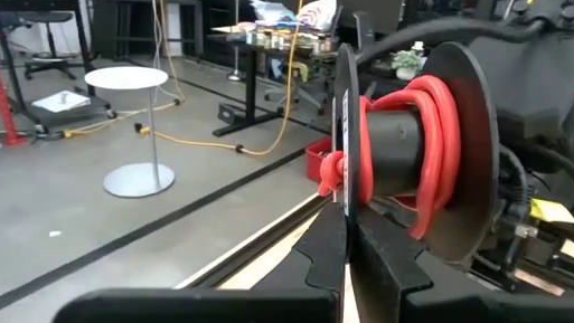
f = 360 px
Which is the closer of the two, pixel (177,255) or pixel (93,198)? pixel (177,255)
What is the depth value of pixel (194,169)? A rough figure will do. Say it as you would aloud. two hundred forty-eight centimetres
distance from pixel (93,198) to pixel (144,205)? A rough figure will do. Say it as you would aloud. thirty centimetres
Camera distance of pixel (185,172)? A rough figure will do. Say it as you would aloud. two hundred forty-three centimetres
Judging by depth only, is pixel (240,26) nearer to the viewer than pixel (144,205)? no
